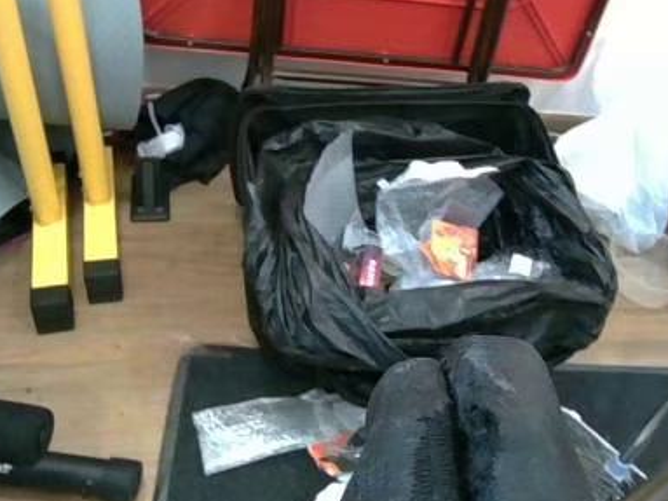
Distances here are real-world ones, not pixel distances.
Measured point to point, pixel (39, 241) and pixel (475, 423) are 111 cm apart.
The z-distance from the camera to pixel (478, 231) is 106 cm.
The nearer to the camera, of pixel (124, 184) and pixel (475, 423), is pixel (475, 423).
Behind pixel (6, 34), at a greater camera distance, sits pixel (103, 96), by 17 cm.
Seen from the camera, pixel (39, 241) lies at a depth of 109 cm.
